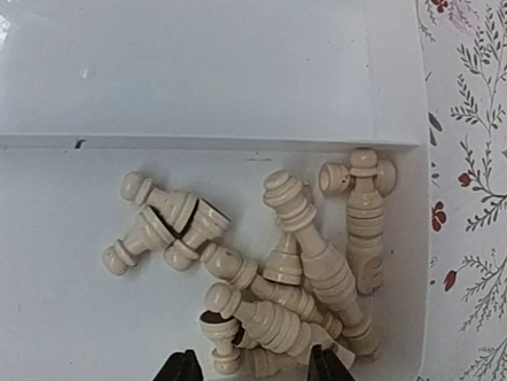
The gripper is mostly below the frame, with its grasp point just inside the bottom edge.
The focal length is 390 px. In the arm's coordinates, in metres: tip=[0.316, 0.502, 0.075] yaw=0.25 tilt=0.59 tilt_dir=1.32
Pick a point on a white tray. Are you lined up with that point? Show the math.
White tray: pixel (207, 60)
Spot straight below the gripper: (212, 316)
Gap right in the image ≈ 0.003 m
Gap up in the image ≈ 0.100 m
Image right, in the arm's axes = (cos(yaw), sin(yaw)) = (cos(0.25), sin(0.25)) = (0.969, 0.247)
Image up, in the arm's axes = (-sin(yaw), cos(yaw)) = (-0.247, 0.969)
Move = gap right × image right + gap up × image up = 0.003 × (0.969, 0.247) + 0.100 × (-0.247, 0.969) = (-0.022, 0.098) m
Target = tip + move = (0.316, 0.502) + (-0.022, 0.098) = (0.294, 0.600) m
Distance to move = √((-0.022)² + 0.098²) = 0.100 m
Lined up (within 0.02 m)? 0.100 ≥ 0.02, so no
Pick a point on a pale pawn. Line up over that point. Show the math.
Pale pawn: pixel (148, 233)
Spot straight below the gripper: (212, 316)
Gap right in the image ≈ -0.022 m
Gap up in the image ≈ 0.031 m
Image right, in the arm's axes = (cos(yaw), sin(yaw)) = (cos(0.25), sin(0.25)) = (0.969, 0.247)
Image up, in the arm's axes = (-sin(yaw), cos(yaw)) = (-0.247, 0.969)
Move = gap right × image right + gap up × image up = -0.022 × (0.969, 0.247) + 0.031 × (-0.247, 0.969) = (-0.029, 0.025) m
Target = tip + move = (0.316, 0.502) + (-0.029, 0.025) = (0.287, 0.527) m
Distance to move = √((-0.029)² + 0.025²) = 0.038 m
Lined up to begin with (within 0.02 m)? 0.038 ≥ 0.02, so no
